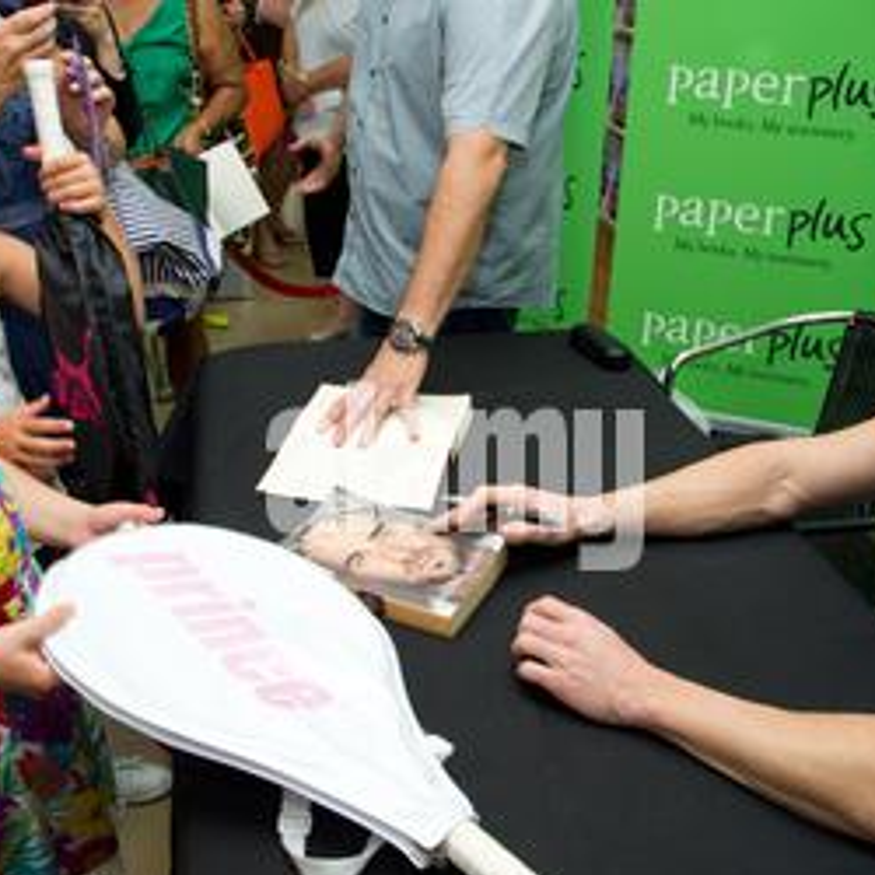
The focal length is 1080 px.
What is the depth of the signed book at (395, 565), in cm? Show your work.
Edge pixels: (296, 526), (488, 595)
Real size ≈ 25.8 cm
Size in the image = √((488 − 296)² + (595 − 526)²) = 204 px
Depth = focal length × real size ÷ size in the image = 1080 × 25.8 ÷ 204 = 136.6 cm
